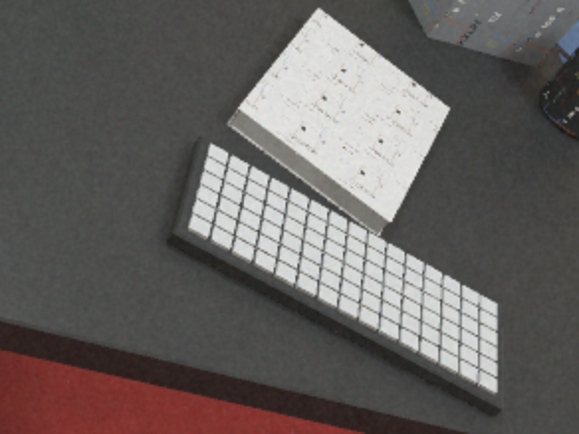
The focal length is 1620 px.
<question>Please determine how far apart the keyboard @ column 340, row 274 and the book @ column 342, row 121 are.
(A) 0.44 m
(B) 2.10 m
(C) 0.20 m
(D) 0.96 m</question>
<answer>(C)</answer>
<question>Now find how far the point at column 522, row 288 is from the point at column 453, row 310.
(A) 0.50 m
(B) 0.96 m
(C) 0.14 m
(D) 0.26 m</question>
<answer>(C)</answer>
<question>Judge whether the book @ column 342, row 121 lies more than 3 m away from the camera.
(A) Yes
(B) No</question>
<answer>(B)</answer>
